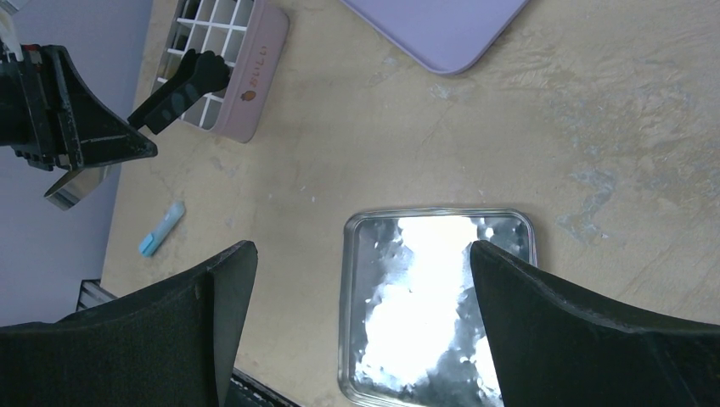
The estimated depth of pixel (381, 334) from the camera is 359 mm.
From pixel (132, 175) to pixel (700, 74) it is 779 mm.
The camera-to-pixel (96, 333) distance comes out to 61 mm.
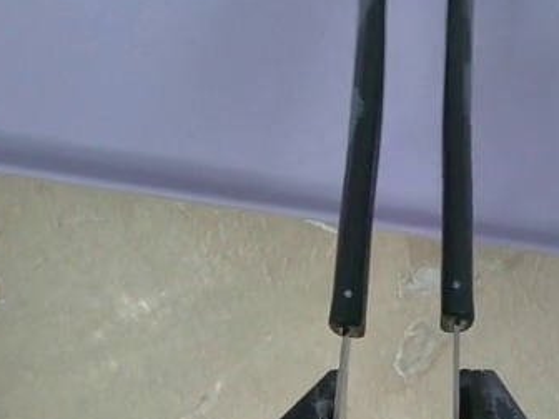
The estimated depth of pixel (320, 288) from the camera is 232 mm.
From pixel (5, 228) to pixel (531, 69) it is 169 mm.
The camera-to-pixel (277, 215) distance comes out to 216 mm.
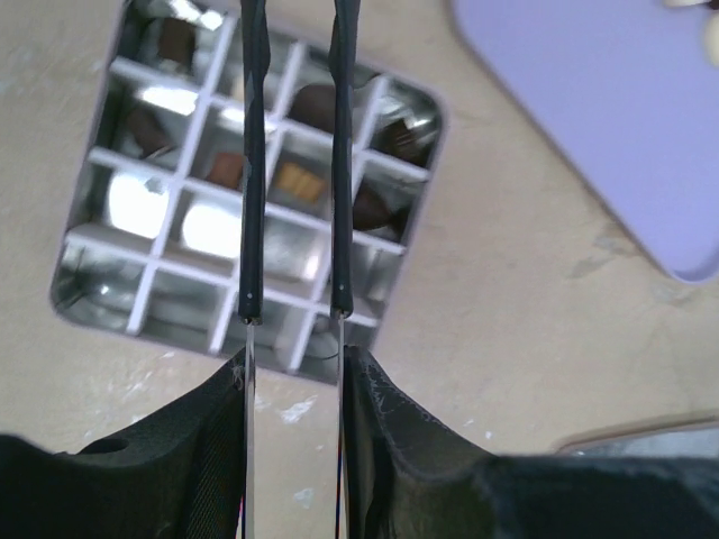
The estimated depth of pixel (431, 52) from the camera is 324 mm.
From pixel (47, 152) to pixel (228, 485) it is 271 mm.
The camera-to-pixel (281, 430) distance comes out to 343 mm.
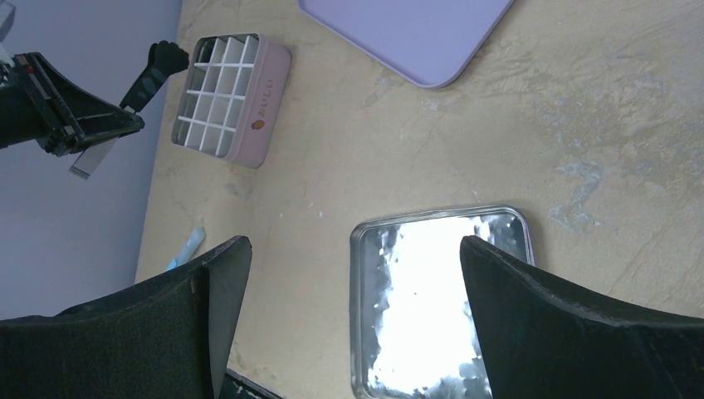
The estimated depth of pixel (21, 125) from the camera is 368 mm.
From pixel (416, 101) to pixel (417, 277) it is 185 mm.
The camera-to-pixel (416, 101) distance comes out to 389 mm.
